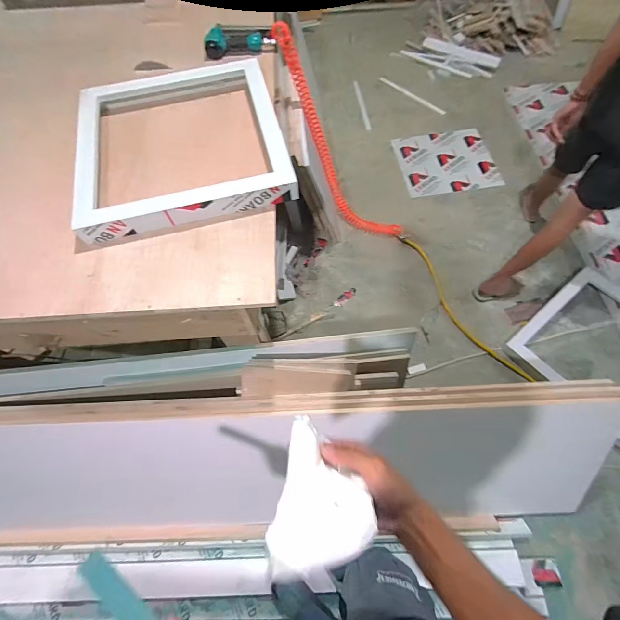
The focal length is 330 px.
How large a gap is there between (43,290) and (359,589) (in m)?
0.95

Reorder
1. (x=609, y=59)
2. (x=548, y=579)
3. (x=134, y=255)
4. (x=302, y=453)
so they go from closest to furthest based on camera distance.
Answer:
(x=302, y=453)
(x=134, y=255)
(x=609, y=59)
(x=548, y=579)

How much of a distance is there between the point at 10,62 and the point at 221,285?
1102 millimetres

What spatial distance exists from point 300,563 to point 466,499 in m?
1.03

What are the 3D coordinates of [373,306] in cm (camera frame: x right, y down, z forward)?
(31.9, -1.8, 165.3)

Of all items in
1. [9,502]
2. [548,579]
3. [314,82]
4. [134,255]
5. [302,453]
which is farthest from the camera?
[314,82]

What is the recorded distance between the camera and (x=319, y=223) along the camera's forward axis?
1.67 meters

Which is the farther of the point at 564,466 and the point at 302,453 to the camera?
the point at 564,466

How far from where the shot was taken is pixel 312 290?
1.67 meters

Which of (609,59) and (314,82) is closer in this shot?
(609,59)

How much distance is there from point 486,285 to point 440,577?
4.942 ft

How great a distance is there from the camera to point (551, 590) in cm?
110.6

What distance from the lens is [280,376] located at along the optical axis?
0.97 metres

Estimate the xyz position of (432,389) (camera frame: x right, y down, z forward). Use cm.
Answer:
(38.3, 24.8, 102.9)

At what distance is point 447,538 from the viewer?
1.161 ft

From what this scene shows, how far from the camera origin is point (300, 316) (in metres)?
1.57

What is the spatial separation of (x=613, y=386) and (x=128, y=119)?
5.585 ft

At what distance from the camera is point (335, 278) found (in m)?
1.68

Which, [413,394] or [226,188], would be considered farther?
[413,394]

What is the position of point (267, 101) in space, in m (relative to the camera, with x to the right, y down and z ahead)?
(-0.123, -0.606, 0.962)

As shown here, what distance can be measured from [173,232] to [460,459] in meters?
1.11

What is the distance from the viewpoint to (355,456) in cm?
36.6

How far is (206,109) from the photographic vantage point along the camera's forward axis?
1.05 meters
